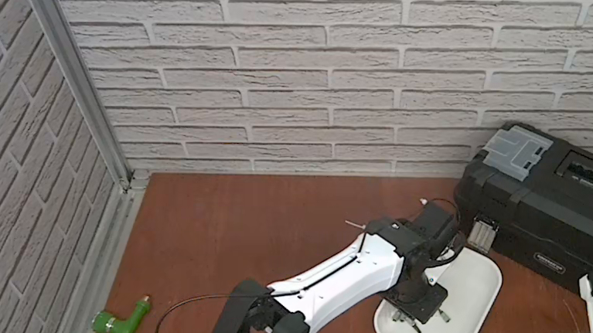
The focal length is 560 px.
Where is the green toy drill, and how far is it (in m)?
(121, 329), 0.973 m
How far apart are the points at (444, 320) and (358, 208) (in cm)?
31.0
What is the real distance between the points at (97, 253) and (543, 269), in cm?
88.6
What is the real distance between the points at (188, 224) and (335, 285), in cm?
62.1
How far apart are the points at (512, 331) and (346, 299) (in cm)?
47.3
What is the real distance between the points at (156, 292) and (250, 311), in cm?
54.4
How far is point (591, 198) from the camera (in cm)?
96.0
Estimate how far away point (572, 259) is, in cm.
95.9
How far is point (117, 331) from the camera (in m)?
0.974
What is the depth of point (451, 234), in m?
0.796
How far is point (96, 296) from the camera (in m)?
1.057
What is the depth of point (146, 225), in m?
1.153
